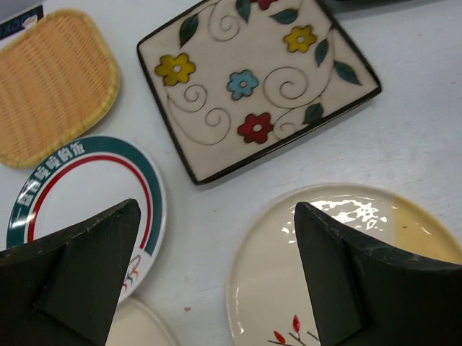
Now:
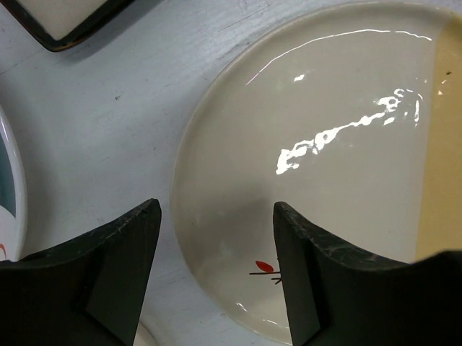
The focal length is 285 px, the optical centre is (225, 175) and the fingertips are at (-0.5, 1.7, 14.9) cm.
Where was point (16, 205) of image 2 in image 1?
[155, 247]
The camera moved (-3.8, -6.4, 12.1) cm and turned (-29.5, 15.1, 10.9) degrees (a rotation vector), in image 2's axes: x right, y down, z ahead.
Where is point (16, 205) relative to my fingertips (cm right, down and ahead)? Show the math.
Same point in image 1: (155, 247)
Lens distortion: small
Corrected for the turn = (155, 247) rotated by (29.5, -15.1, -10.9) degrees = (70, 118)
Shift in y = 118 - 205 = -87 px
Pixels from centre = 118 - 175 = -57 px
Depth = (focal length · move down - pixels from centre · move ahead) / shift = (285 · (-6.4) - (-57) · 12.1) / (-87) = (-1824 - (-689.7)) / (-87) = -1134.3 / (-87) = 13.0 cm
Right of the camera ≈ -9.7 cm
Down from the camera ≈ 1.4 cm
From the fingertips = (right, down, depth) - fingertips = (-9.7, 1.4, 13.0) - (-0.5, 1.7, 14.9) = (-9.2, -0.3, -1.9) cm
Between the fingers? no
